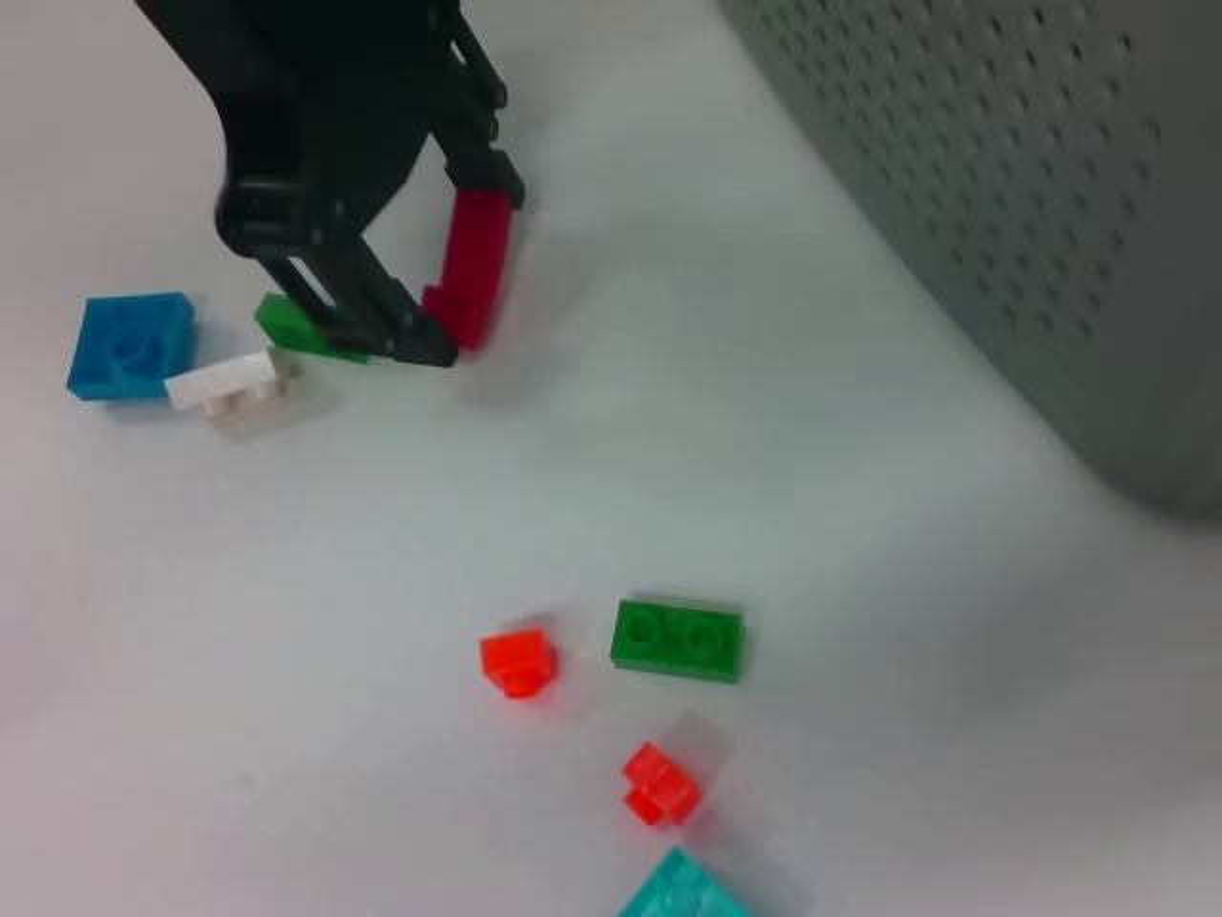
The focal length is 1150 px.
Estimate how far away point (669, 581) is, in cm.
30.1
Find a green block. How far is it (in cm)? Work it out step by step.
Pixel: (659, 639)
Endpoints: (615, 633), (742, 649)
Apparent size = √((742 − 615)² + (649 − 633)²) = 128 px
Real size ≈ 3.1 cm
Depth = focal length × real size ÷ apparent size = 1150 × 3.1 ÷ 128 = 27.9 cm
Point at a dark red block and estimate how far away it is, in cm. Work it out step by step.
Pixel: (461, 300)
Endpoints: (443, 262), (501, 275)
Apparent size = √((501 − 443)² + (275 − 262)²) = 59 px
Real size ≈ 1.8 cm
Depth = focal length × real size ÷ apparent size = 1150 × 1.8 ÷ 59 = 35.1 cm
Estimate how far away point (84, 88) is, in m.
0.419
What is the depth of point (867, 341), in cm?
31.8
